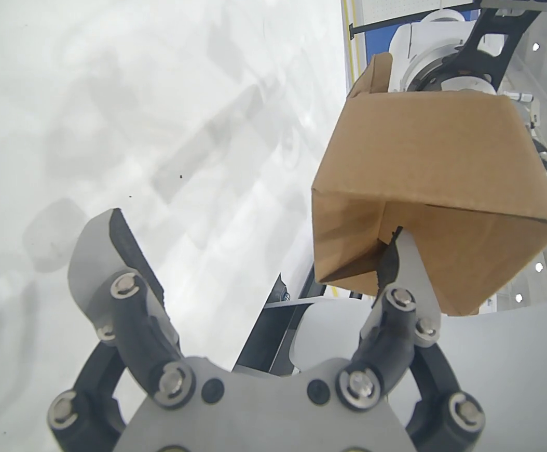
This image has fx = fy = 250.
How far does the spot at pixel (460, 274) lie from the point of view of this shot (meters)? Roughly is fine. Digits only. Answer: 0.11
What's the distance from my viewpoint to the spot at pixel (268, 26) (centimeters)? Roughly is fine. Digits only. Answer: 27
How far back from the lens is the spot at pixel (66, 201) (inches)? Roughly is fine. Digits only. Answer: 5
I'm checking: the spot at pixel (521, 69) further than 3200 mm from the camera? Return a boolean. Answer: True
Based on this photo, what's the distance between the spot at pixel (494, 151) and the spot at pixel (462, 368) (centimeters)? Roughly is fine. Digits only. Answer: 37
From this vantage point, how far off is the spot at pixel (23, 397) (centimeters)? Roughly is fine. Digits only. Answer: 12
